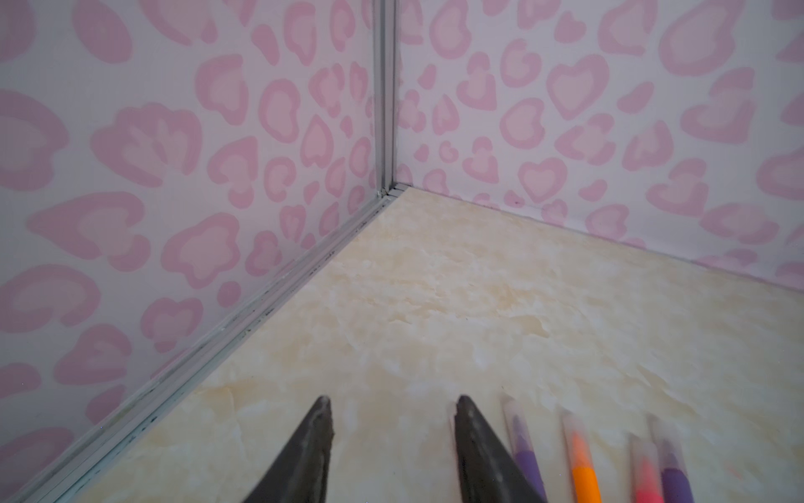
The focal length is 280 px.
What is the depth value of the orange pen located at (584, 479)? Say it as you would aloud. Twenty centimetres
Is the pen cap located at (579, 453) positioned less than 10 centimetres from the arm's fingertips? No
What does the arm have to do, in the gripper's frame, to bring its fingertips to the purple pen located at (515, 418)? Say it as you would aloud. Right by eleven centimetres / down by fourteen centimetres / forward by nine centimetres
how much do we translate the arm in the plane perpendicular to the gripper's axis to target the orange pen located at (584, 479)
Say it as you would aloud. Right by fourteen centimetres / down by fourteen centimetres
